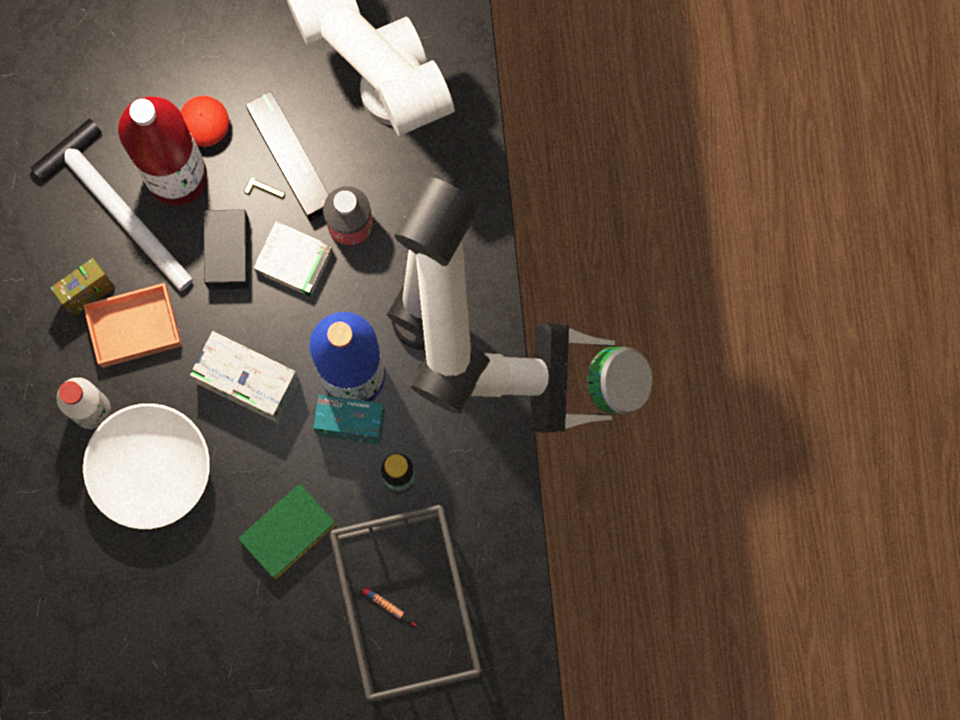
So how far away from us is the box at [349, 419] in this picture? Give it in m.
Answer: 2.77 meters.
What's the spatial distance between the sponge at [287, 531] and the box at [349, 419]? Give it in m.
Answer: 0.18 meters.
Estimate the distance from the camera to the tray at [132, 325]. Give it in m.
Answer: 2.87 meters.
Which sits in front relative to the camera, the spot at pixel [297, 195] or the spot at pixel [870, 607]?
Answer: The spot at pixel [297, 195].
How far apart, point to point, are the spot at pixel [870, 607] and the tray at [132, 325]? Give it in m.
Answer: 1.49 meters.
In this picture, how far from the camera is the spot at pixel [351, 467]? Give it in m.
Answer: 2.84 meters.
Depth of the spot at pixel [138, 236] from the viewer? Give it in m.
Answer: 2.87 meters.
